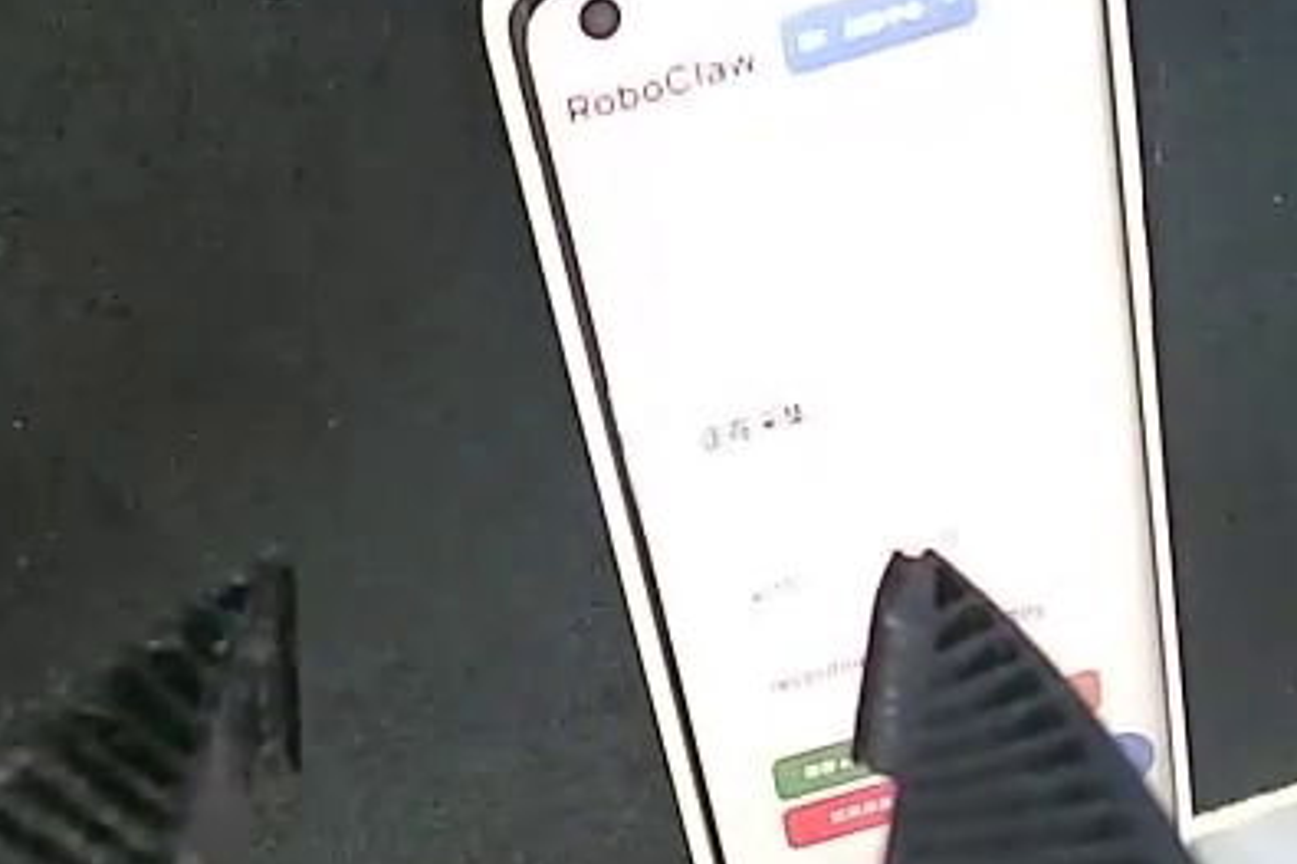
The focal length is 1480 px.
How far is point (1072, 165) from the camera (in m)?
0.182
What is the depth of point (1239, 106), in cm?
18.3
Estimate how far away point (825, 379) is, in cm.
19.1
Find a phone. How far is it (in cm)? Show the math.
Pixel: (858, 399)
Edges: (587, 449), (1153, 349)
Span in the image = sqrt((1153 - 587)^2 + (449 - 349)^2) = 575 px
Actual span ≈ 7.4 cm
Distance from the camera = focal length * actual span / span in the image = 1480 * 7.4 / 575 = 19.0 cm
